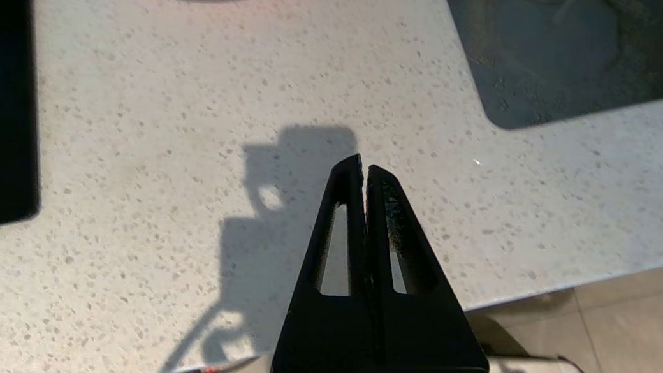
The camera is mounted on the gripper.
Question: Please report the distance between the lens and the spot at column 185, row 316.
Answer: 239 millimetres.

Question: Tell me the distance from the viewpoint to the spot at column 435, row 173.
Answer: 271 millimetres.

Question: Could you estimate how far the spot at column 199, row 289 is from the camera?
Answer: 243 millimetres.

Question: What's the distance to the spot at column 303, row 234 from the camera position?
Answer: 255 millimetres.

